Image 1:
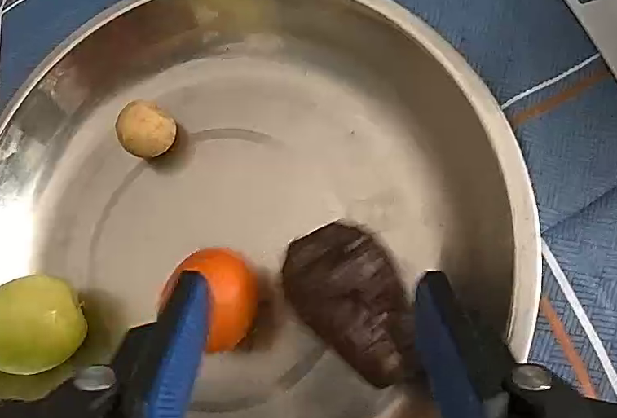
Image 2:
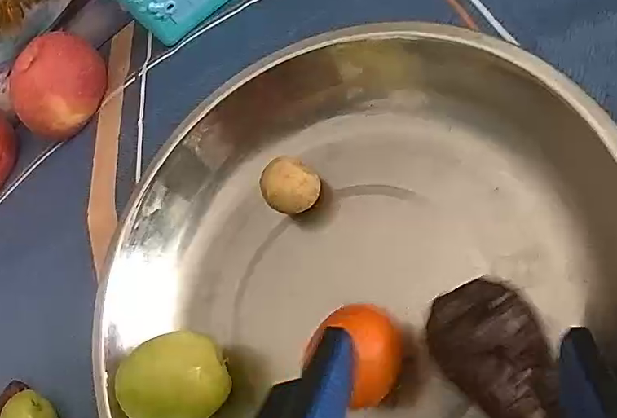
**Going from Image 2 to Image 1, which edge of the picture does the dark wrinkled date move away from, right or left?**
Right

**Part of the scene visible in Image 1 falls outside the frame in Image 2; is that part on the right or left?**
Right

